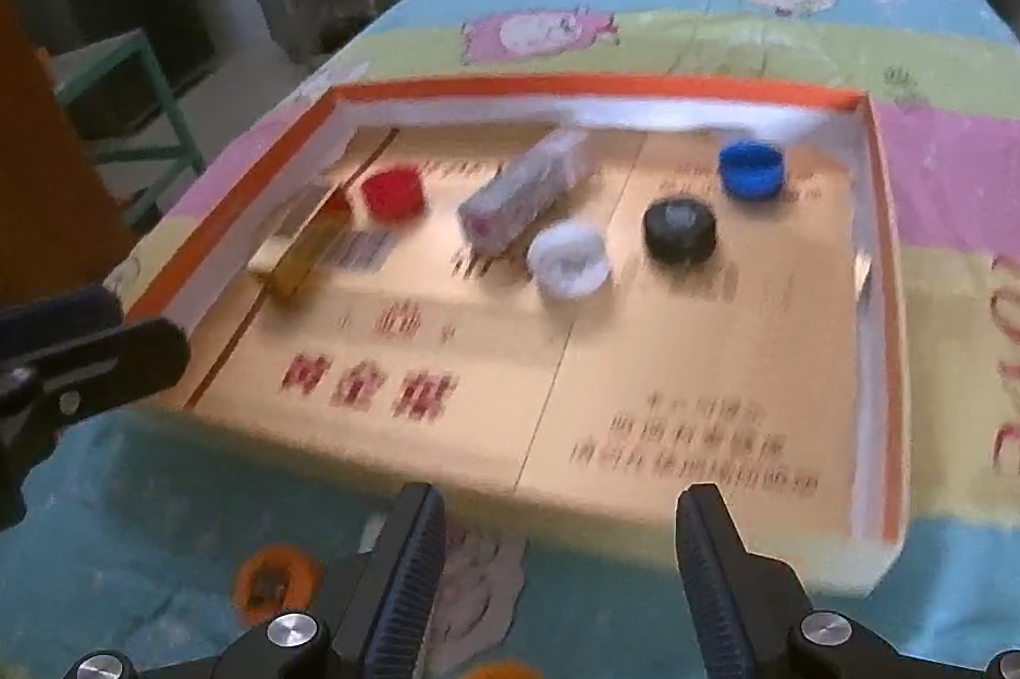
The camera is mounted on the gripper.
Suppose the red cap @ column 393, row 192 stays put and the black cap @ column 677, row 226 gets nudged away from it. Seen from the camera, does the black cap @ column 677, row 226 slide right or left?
right
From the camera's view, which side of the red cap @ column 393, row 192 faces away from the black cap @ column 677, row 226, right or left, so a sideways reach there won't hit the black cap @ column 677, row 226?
left
